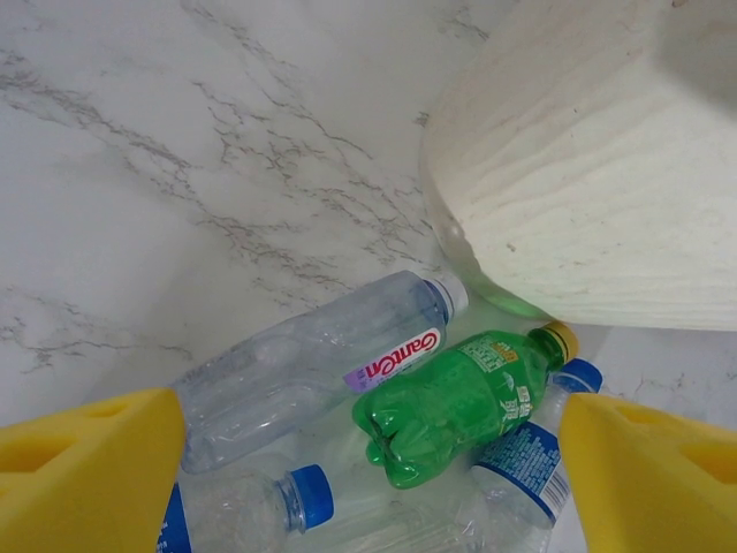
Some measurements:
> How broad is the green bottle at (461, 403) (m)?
0.057
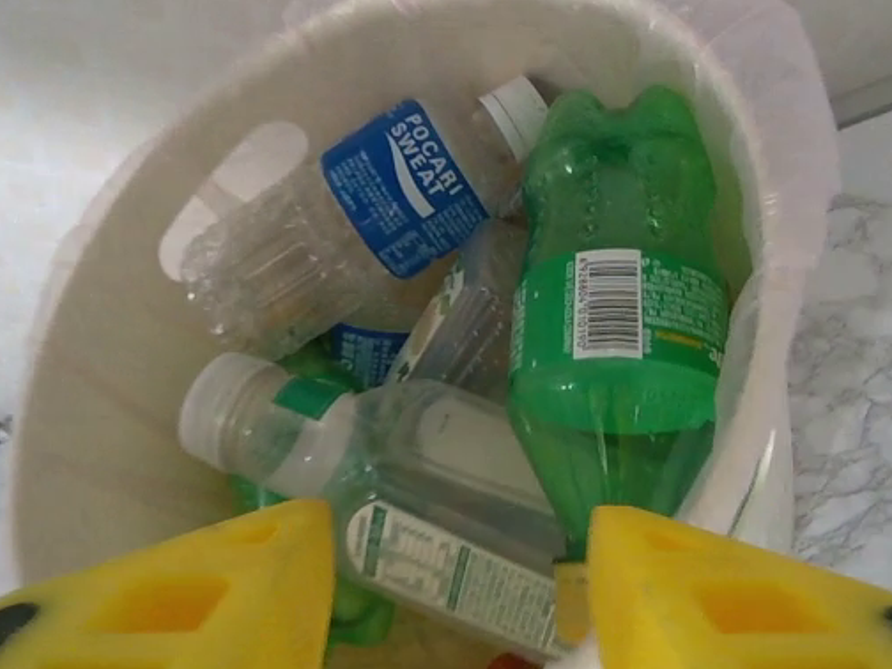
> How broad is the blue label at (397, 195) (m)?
0.045
